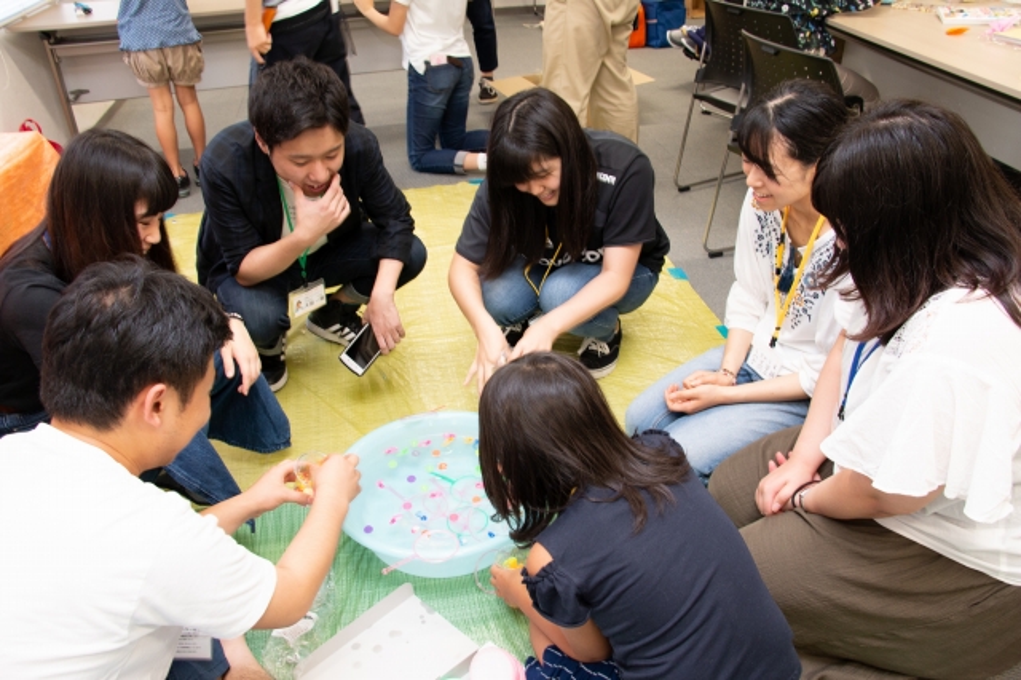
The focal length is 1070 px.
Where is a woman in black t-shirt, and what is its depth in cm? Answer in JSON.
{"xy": [555, 238], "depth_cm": 296.1}
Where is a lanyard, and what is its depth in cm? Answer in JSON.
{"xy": [796, 275], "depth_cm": 254.1}
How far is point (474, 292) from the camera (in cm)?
296.9
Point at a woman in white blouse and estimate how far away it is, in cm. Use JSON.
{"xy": [763, 294], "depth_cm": 272.1}
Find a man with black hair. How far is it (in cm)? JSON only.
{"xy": [303, 217], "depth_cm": 280.5}
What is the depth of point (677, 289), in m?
3.54
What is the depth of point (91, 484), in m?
1.79
